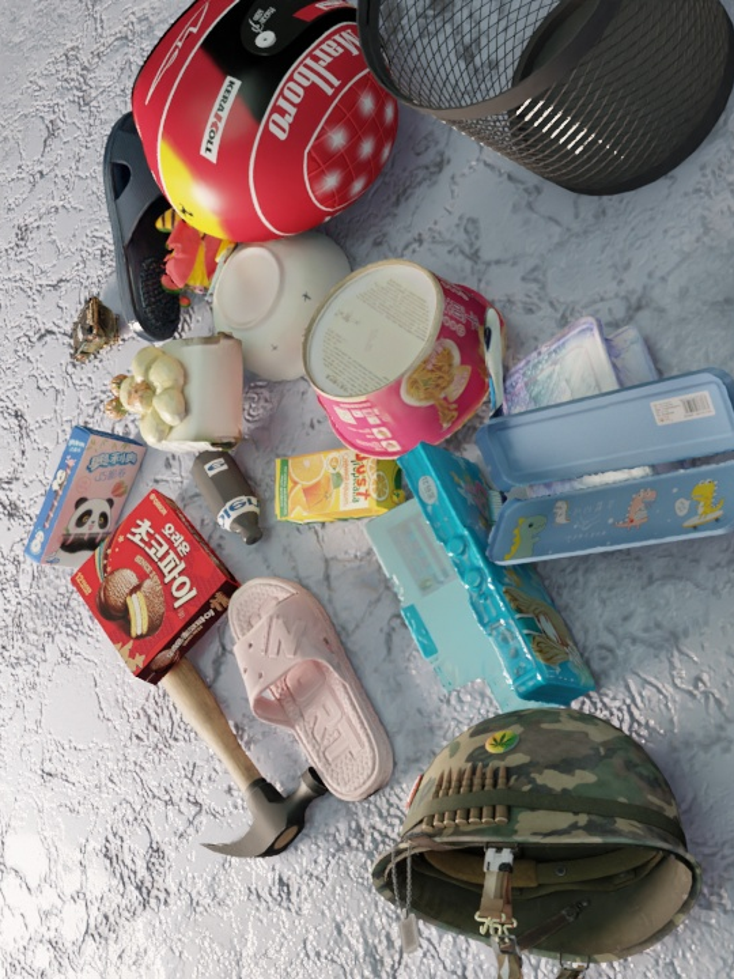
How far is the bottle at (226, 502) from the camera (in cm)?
123.3
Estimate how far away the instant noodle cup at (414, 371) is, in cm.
108.4
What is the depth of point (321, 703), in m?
1.10
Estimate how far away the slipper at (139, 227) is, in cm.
133.0
